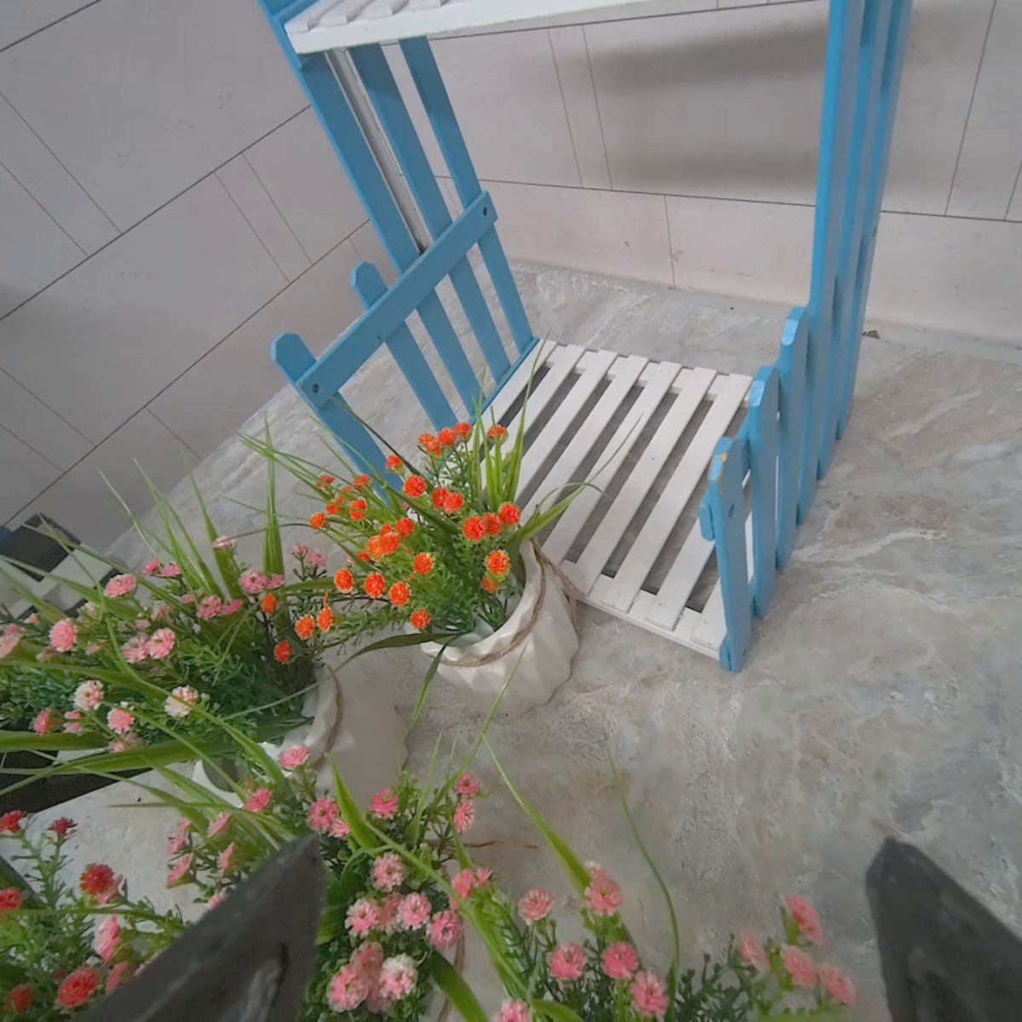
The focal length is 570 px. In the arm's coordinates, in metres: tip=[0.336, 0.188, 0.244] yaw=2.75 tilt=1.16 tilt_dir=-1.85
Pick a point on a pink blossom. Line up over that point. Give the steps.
Pink blossom: at (617, 955)
Where the gripper would land: (715, 977)
Error right in the image ≈ -0.016 m
Error up in the image ≈ -0.004 m
Image right, in the arm's axes = (cos(yaw), sin(yaw)) = (cos(2.75), sin(2.75)) = (-0.924, 0.382)
Image up, in the arm's axes = (-sin(yaw), cos(yaw)) = (-0.382, -0.924)
Move = error right × image right + error up × image up = -0.016 × (-0.924, 0.382) + (-0.004) × (-0.382, -0.924) = (0.016, -0.002) m
New position = tip + move = (0.336, 0.188) + (0.016, -0.002) = (0.352, 0.186) m
Length of the move = √(0.016² + (-0.002)²) = 0.016 m
Lined up before moving (within 0.02 m)? 0.016 < 0.02, so yes
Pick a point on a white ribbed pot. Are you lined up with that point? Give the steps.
White ribbed pot: at (520, 657)
Where the gripper would land: (715, 977)
Error right in the image ≈ -0.088 m
Error up in the image ≈ 0.136 m
Image right, in the arm's axes = (cos(yaw), sin(yaw)) = (cos(2.75), sin(2.75)) = (-0.924, 0.382)
Image up, in the arm's axes = (-sin(yaw), cos(yaw)) = (-0.382, -0.924)
Move = error right × image right + error up × image up = -0.088 × (-0.924, 0.382) + 0.136 × (-0.382, -0.924) = (0.029, -0.159) m
New position = tip + move = (0.336, 0.188) + (0.029, -0.159) = (0.365, 0.029) m
Length of the move = √(0.029² + (-0.159)²) = 0.162 m
Lined up (within 0.02 m)? 0.162 ≥ 0.02, so no
